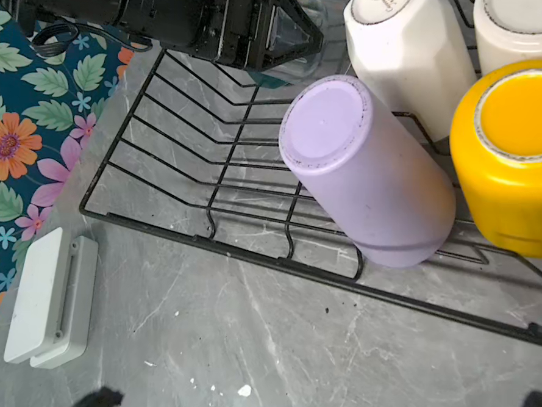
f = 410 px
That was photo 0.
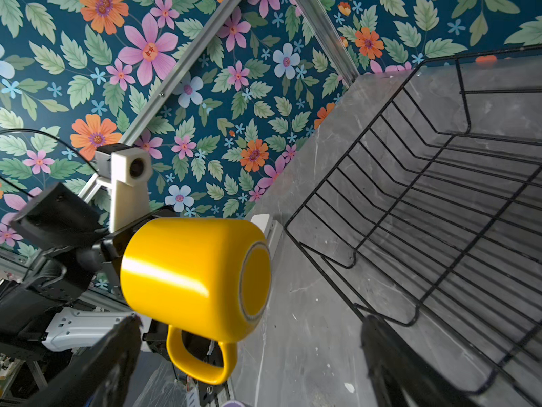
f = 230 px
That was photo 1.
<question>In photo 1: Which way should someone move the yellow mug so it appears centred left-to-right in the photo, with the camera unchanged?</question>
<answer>right</answer>
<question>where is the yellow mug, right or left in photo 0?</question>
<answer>right</answer>
